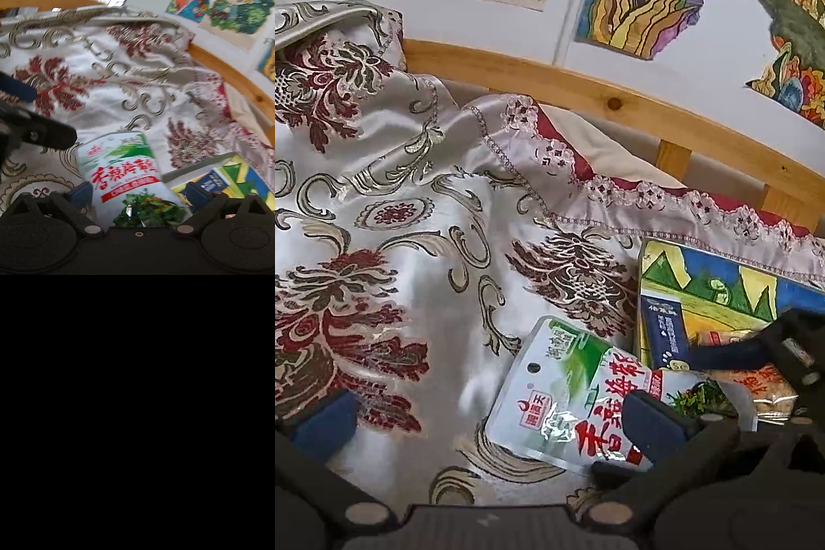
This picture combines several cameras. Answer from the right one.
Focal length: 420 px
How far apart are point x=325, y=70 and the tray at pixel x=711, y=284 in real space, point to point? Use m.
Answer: Roughly 0.470 metres.
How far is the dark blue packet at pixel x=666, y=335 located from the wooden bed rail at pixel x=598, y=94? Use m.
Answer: Roughly 0.372 metres.
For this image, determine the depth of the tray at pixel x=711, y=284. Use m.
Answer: Roughly 0.445 metres.
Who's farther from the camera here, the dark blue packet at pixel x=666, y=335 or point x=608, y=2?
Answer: Point x=608, y=2.
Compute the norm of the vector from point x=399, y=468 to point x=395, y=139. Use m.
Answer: Roughly 0.342 metres.
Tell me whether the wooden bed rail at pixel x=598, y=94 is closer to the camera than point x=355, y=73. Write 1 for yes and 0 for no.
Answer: 0
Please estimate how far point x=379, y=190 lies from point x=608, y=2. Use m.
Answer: Roughly 0.474 metres.
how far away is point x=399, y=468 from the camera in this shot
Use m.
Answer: Roughly 0.140 metres.
